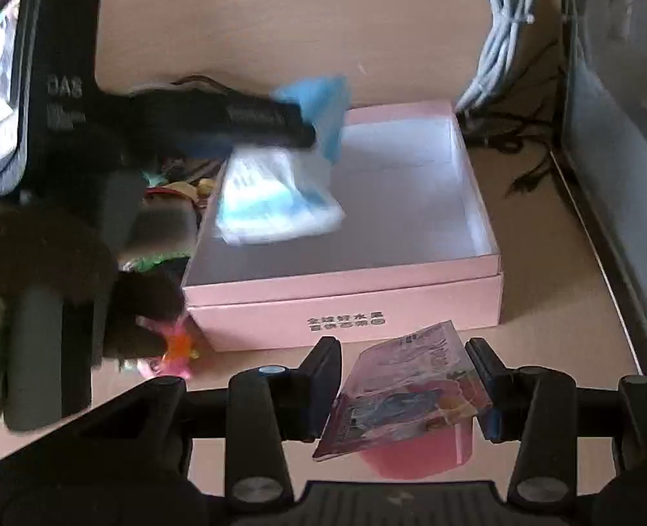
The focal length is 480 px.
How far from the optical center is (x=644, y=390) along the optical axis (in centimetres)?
7.4

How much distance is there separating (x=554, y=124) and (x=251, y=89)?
0.293 m

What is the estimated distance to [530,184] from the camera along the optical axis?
0.404 metres

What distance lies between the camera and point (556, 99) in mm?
368

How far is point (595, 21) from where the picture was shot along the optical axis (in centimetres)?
27.9

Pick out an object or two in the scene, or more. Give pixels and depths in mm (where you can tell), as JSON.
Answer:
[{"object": "coiled white cable", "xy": [500, 23]}, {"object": "pink box", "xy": [348, 302], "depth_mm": 298}, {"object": "colourful foil lid", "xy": [407, 403], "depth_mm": 108}]

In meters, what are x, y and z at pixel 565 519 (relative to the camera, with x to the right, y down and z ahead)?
(0.029, 0.033, 0.050)

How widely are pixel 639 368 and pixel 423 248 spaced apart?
166 mm

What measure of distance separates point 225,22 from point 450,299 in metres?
0.328

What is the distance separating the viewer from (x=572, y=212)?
14.59 inches

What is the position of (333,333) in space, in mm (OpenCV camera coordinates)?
(6, 46, 321)

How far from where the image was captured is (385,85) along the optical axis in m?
0.454

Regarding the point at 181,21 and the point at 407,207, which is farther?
the point at 181,21

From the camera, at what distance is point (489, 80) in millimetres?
411

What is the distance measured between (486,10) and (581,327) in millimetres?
290

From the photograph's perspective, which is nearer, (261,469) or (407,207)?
(261,469)

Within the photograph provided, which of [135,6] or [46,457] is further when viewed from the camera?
[135,6]

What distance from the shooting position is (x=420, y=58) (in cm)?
43.0
